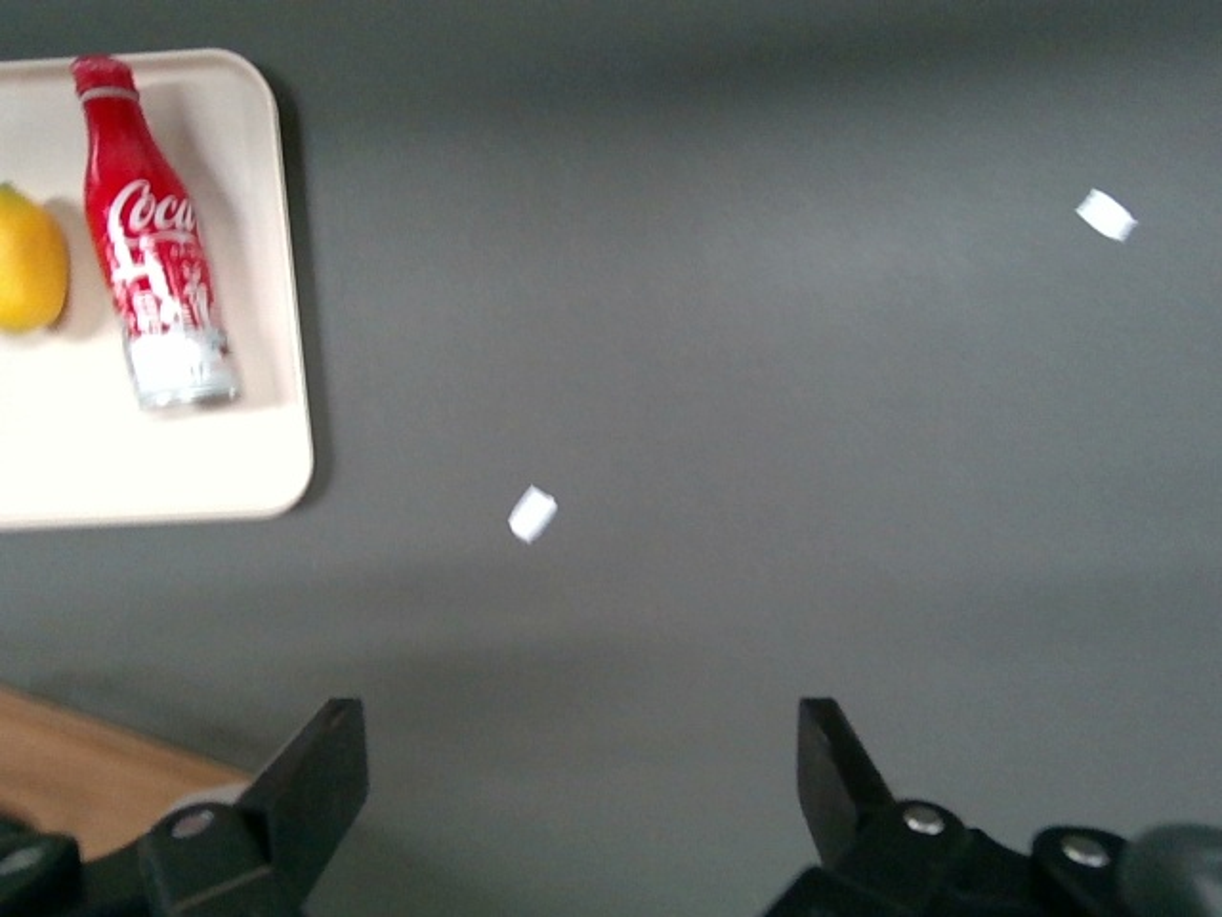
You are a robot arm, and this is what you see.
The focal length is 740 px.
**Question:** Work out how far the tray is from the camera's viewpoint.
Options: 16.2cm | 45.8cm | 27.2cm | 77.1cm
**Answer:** 45.8cm

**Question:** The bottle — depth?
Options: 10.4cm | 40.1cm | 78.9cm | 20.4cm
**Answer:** 40.1cm

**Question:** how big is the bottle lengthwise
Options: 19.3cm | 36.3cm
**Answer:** 19.3cm

